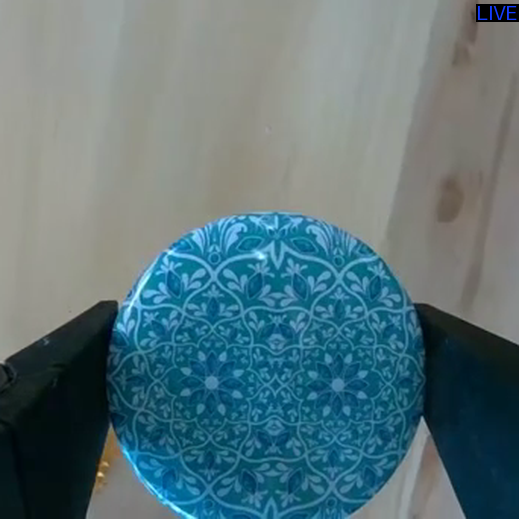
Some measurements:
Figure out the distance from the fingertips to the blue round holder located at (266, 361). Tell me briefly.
It's 2.3 cm.
